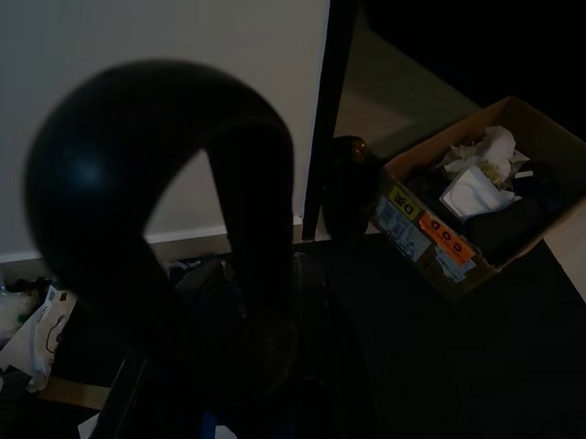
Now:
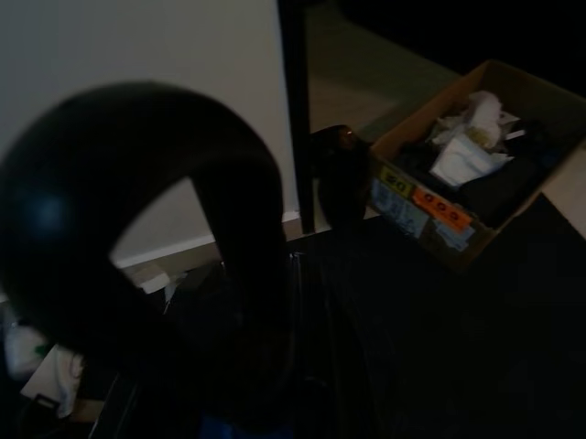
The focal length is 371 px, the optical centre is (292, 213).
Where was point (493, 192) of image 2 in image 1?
[497, 229]
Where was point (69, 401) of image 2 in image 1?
[43, 375]
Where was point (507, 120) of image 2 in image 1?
[518, 158]
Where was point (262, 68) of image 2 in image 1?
[298, 72]
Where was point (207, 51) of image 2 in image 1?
[247, 47]
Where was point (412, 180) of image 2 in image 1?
[421, 205]
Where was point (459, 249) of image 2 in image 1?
[455, 279]
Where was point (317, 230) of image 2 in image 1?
[316, 238]
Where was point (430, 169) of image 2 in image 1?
[441, 197]
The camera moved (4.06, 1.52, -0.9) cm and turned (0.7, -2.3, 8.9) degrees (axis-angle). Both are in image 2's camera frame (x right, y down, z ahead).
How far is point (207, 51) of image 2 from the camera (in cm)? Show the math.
Same point in image 1: (247, 47)
Lens distortion: small
Without the rotation = (247, 47) rotated by (-0.7, 2.3, -8.9) degrees = (238, 61)
Parallax in x = 238 - 207 = 31 px
Pixels from centre = 238 - 292 = -54 px
Depth = (focal length · move right - pixels from centre · move ahead) / parallax = (371 · 4.06 - (-54) · (-0.9)) / 31 = (1506.26 - 48.6) / 31 = 1457.66 / 31 = 47.0 cm
